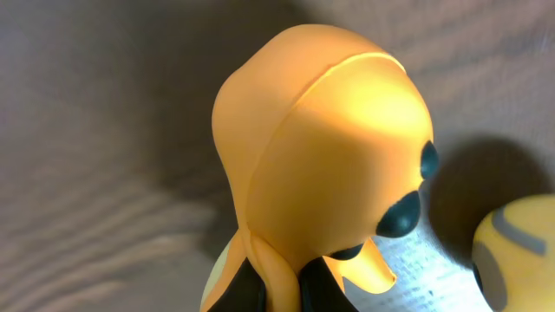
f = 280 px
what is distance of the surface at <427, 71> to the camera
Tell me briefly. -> Estimated at 0.128m.
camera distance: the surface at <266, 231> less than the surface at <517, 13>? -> Yes
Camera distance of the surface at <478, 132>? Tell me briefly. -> Close to 0.128m.
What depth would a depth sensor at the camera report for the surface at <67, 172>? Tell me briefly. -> Depth: 0.155m.
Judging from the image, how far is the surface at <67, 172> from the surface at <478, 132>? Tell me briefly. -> About 0.212m.
